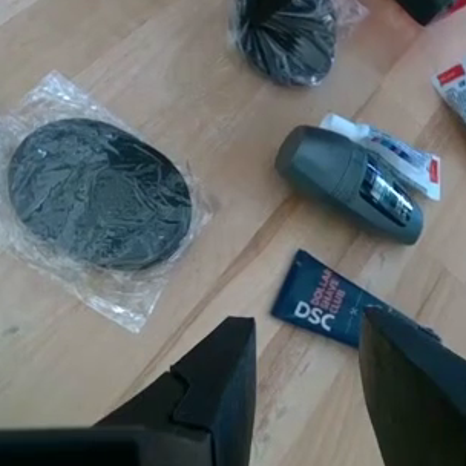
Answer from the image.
<question>Compared to 200mm, is the round dark grey disc located at [98, 193] wider? True or false?</question>
<answer>false</answer>
<question>Find the distance between the plastic wrap located at [59, 186] and the round dark grey disc located at [98, 193]. Answer in mm. Number only.</question>
<answer>20</answer>
<question>What's the z-distance of the tube located at [460, 82] from the camera in mm? Number only.</question>
<answer>379</answer>
